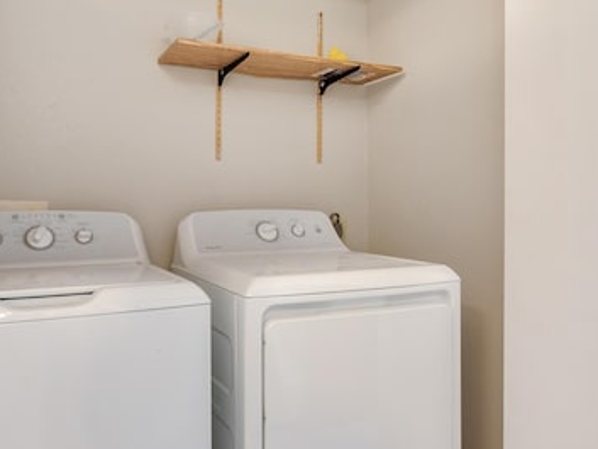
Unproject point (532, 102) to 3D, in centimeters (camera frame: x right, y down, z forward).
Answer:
(63, -34, 140)

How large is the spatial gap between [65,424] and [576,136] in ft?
4.60

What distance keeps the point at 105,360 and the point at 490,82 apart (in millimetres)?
1493

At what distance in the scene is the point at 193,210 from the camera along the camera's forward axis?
183 centimetres

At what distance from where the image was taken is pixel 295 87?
206 cm

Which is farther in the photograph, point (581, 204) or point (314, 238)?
point (314, 238)

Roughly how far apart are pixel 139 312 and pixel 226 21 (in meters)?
1.34

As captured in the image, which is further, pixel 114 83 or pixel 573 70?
pixel 114 83

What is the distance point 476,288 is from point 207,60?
128 centimetres

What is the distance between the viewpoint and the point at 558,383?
138 cm

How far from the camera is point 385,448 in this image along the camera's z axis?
1.32 meters

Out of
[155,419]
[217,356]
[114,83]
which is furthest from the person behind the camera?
[114,83]

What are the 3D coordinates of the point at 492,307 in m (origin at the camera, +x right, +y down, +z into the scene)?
(0.63, 0.28, 1.72)

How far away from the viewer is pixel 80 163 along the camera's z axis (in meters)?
1.60

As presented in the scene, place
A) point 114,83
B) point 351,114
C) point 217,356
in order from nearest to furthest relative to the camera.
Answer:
point 217,356
point 114,83
point 351,114

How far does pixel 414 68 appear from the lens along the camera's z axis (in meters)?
1.99

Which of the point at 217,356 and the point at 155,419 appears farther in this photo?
the point at 217,356

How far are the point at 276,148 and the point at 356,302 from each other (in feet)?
3.11

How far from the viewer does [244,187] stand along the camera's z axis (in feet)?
6.38

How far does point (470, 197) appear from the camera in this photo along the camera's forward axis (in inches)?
70.3

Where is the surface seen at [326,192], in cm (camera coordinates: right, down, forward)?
(10, -15, 216)

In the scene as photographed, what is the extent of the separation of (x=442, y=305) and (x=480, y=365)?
1.59 ft

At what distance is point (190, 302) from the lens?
3.56 ft
